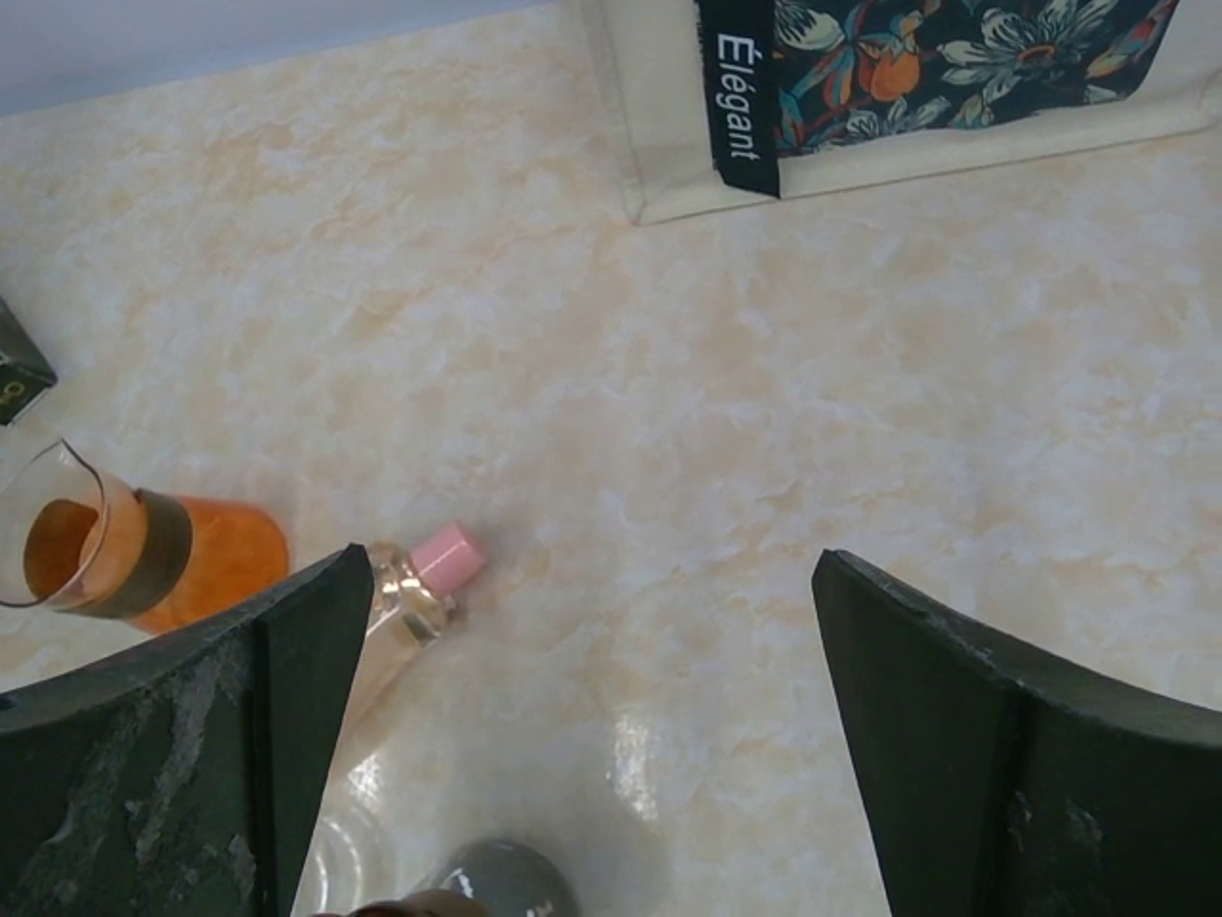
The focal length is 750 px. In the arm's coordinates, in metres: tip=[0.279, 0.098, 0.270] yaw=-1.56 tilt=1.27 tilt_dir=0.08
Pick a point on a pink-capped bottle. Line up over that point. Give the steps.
Pink-capped bottle: at (417, 581)
Going straight down, the gripper lands at: (708, 688)
Error right in the picture ≈ -0.144 m
Error up in the picture ≈ 0.052 m
Picture right, in the arm's axes = (cos(yaw), sin(yaw)) = (cos(-1.56), sin(-1.56)) = (0.011, -1.000)
Picture up, in the arm's axes = (-sin(yaw), cos(yaw)) = (1.000, 0.011)
Move = error right × picture right + error up × picture up = -0.144 × (0.011, -1.000) + 0.052 × (1.000, 0.011) = (0.050, 0.145) m
New position = tip + move = (0.279, 0.098) + (0.050, 0.145) = (0.329, 0.243) m
Distance to move = √(0.050² + 0.145²) = 0.153 m
Already lined up (within 0.02 m)? 0.153 ≥ 0.02, so no
